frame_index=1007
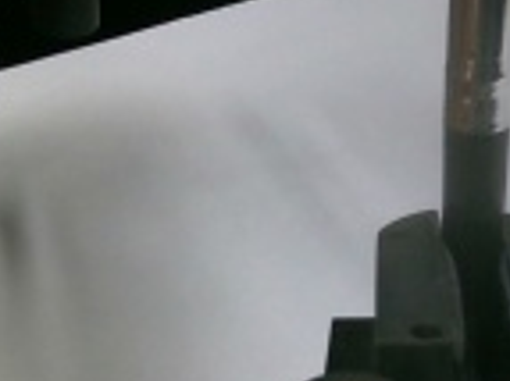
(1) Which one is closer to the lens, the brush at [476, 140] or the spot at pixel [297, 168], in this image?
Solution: The brush at [476, 140].
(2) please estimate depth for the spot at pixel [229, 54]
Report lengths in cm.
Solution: Roughly 47.1 cm from the viewpoint.
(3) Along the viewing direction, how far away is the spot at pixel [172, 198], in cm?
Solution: I'd estimate 35.9 cm.
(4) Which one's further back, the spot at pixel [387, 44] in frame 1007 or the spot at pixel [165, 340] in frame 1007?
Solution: The spot at pixel [387, 44] in frame 1007 is the farther one.
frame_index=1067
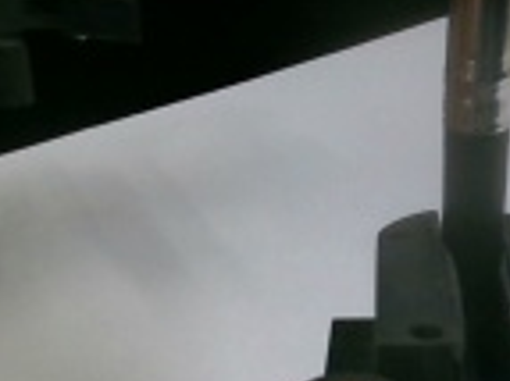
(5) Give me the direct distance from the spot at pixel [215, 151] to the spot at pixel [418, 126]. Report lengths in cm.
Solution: The distance is about 12.4 cm.
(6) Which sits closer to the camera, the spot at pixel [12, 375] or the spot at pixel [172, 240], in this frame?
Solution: Going with the spot at pixel [12, 375].
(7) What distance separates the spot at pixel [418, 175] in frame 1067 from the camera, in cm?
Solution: Approximately 40.8 cm.
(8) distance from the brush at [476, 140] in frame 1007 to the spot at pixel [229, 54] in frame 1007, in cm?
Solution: My estimate is 40.3 cm.
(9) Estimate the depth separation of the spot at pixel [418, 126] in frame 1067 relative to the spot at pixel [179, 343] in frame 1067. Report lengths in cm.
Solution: The gap is 11.6 cm.
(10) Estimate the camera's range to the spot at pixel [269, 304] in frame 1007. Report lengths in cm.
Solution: The spot at pixel [269, 304] in frame 1007 sits about 28.4 cm away.
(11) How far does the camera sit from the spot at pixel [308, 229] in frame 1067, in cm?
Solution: The camera is 38.9 cm from the spot at pixel [308, 229] in frame 1067.
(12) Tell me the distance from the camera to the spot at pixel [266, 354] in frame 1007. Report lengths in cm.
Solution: Estimated at 26.4 cm.
